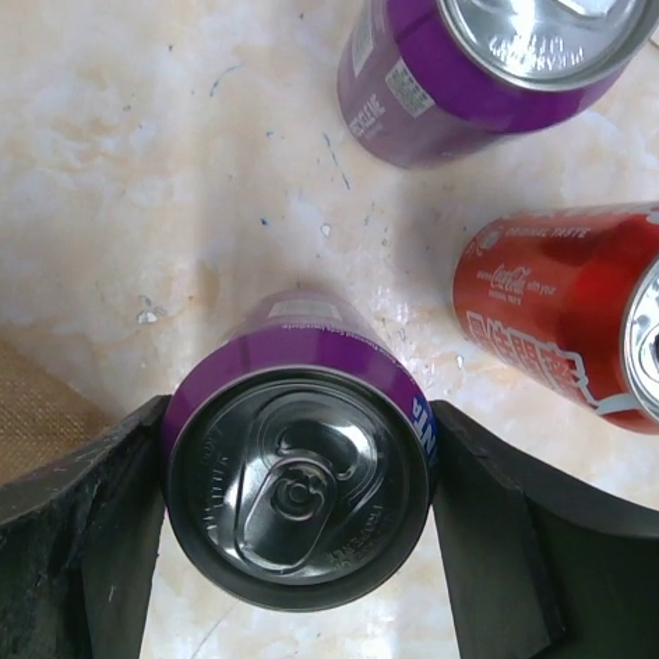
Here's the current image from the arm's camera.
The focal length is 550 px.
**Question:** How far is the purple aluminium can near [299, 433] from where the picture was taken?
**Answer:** 11.3 cm.

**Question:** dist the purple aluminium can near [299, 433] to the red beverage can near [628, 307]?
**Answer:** 8.4 cm.

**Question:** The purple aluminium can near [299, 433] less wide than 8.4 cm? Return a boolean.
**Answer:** True

